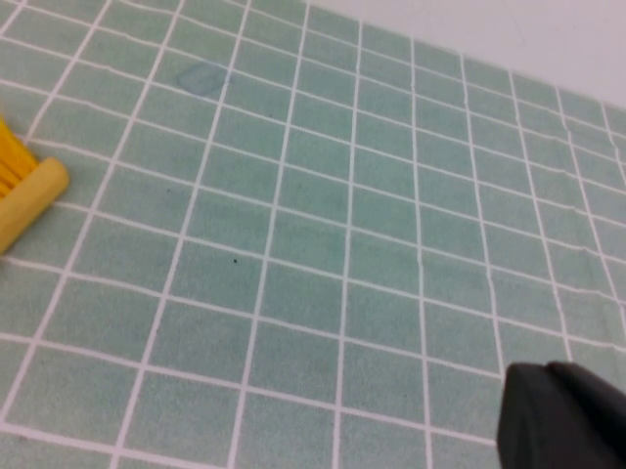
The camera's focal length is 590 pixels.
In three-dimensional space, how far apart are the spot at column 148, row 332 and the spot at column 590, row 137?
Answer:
About 42.0 centimeters
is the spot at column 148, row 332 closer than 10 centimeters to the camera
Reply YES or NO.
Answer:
NO
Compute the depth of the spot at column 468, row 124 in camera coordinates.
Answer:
About 47.2 centimeters
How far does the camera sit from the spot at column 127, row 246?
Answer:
About 30.8 centimeters
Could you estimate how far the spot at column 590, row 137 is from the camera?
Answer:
About 51.5 centimeters
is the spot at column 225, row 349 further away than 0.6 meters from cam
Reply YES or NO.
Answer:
NO
